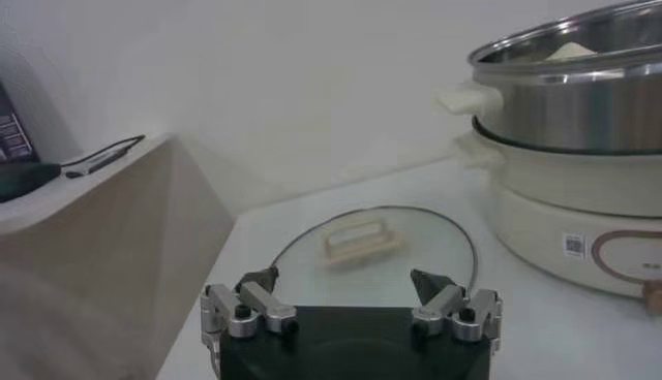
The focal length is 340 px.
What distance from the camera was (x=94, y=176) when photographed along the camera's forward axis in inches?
18.47

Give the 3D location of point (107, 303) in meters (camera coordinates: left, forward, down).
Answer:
(0.573, 0.855, 0.283)

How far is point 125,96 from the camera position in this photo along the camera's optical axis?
2.116 feet

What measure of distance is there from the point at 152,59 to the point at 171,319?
0.637m

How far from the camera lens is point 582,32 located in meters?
0.414

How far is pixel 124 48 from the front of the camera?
1.999 ft

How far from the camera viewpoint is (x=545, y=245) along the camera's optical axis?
33.7cm

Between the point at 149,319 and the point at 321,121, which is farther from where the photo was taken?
the point at 149,319

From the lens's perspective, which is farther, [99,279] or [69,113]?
[99,279]

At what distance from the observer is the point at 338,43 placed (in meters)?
0.596

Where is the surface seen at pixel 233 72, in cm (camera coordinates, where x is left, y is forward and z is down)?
(18.2, 62.2, -21.8)

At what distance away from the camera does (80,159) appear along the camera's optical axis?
62.3 cm

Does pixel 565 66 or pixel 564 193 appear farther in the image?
pixel 564 193

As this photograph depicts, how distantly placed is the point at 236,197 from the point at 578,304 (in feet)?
1.996

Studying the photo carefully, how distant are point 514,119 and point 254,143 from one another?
19.28 inches

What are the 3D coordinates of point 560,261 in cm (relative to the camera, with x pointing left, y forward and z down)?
(-22.4, 33.1, 6.9)

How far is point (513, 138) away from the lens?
0.319 m

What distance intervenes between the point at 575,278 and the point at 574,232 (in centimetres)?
5.2

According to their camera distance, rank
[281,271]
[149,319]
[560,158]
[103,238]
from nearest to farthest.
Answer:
[560,158], [281,271], [103,238], [149,319]

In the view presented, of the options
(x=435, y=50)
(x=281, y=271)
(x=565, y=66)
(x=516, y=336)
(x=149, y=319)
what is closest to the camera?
(x=565, y=66)

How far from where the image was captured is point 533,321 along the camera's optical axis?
0.318m

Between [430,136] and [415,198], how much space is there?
6.06 inches

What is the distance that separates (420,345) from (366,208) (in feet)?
1.515
